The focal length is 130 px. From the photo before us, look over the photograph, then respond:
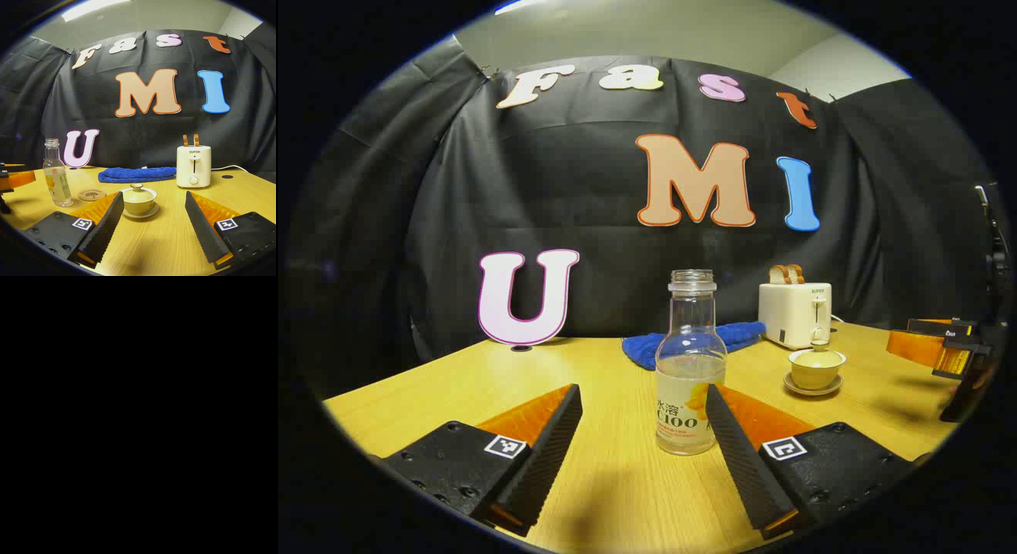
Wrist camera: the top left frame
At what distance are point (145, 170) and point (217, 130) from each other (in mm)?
440

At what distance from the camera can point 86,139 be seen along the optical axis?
81.6 cm

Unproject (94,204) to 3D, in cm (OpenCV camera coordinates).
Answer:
(-4.8, 7.8, 10.6)

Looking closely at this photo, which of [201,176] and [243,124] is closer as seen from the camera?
[201,176]

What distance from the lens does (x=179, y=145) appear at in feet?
2.18

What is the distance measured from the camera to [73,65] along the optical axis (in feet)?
3.04

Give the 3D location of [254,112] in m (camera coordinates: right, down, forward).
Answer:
(0.622, -0.166, 0.425)

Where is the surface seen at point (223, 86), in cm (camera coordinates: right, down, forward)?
(48.5, -35.5, 53.2)

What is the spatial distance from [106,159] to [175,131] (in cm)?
49.0

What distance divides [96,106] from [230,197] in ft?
2.97

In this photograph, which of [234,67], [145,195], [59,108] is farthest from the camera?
[59,108]

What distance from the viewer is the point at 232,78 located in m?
0.51

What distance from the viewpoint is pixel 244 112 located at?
463mm

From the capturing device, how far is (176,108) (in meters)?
0.64

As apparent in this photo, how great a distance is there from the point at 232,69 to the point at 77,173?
1211mm

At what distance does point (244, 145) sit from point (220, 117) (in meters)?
0.22

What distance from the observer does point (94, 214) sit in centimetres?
8.7

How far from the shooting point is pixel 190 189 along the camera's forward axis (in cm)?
37.0

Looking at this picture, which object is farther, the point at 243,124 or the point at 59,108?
the point at 59,108

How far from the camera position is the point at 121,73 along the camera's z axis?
2.360 feet

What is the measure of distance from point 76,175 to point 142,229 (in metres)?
0.54

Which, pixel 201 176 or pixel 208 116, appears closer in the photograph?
pixel 201 176

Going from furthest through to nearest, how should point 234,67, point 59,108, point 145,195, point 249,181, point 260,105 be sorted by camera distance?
1. point 59,108
2. point 234,67
3. point 260,105
4. point 249,181
5. point 145,195
